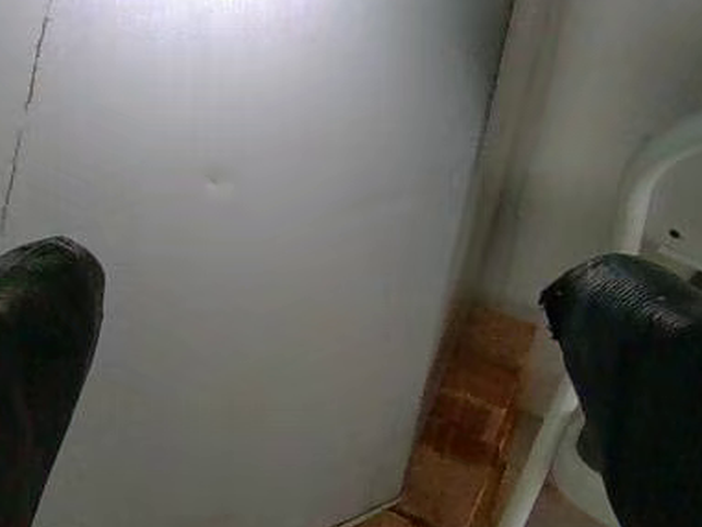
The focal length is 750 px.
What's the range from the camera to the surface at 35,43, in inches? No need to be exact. ~12 in
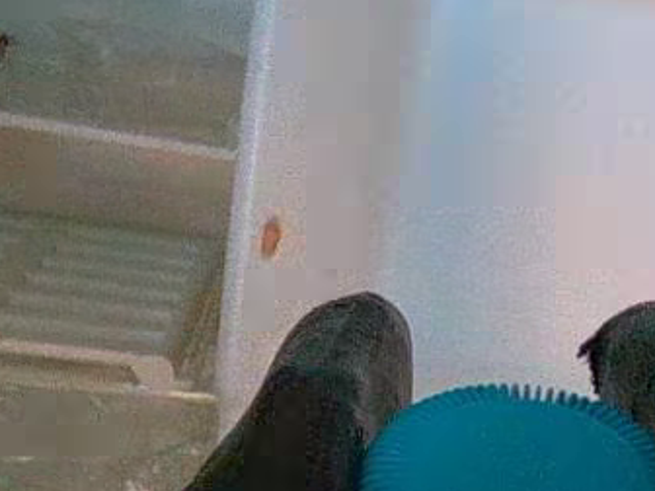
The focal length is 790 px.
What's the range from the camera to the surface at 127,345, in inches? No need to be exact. ~22 in
